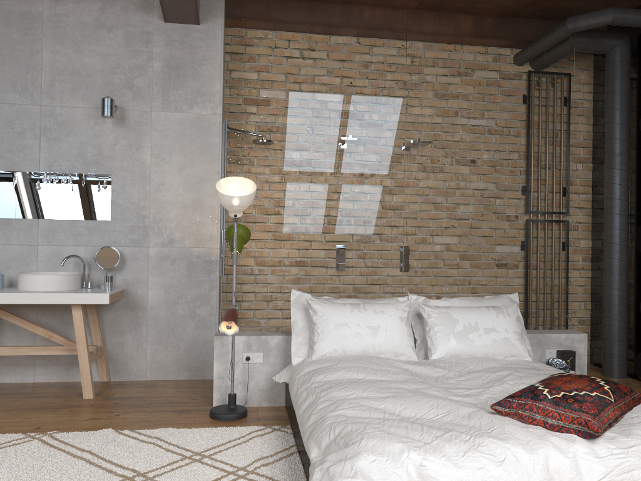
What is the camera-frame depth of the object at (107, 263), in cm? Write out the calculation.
Opposite edges: (114, 247), (103, 288)
Actual size parallel to the image plane ≈ 33.5 cm
Apparent size = √((114 - 103)² + (288 - 247)²) = 42 px
Focal length ≈ 560 px
Distance = focal length × actual size / apparent size = 560 × 33.5 / 42 = 446.7 cm
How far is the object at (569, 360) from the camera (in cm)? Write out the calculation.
Opposite edges: (573, 350), (573, 372)
Actual size parallel to the image plane ≈ 16.4 cm
Apparent size = 372 - 350 = 22 px
Distance = focal length × actual size / apparent size = 560 × 16.4 / 22 = 417.5 cm
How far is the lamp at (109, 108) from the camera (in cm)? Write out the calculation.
Opposite edges: (108, 96), (108, 118)
Actual size parallel to the image plane ≈ 17.5 cm
Apparent size = 118 - 96 = 22 px
Distance = focal length × actual size / apparent size = 560 × 17.5 / 22 = 445.5 cm
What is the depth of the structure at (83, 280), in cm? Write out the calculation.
Opposite edges: (63, 259), (91, 288)
Actual size parallel to the image plane ≈ 32.1 cm
Apparent size = √((91 - 63)² + (288 - 259)²) = 40 px
Distance = focal length × actual size / apparent size = 560 × 32.1 / 40 = 449.4 cm
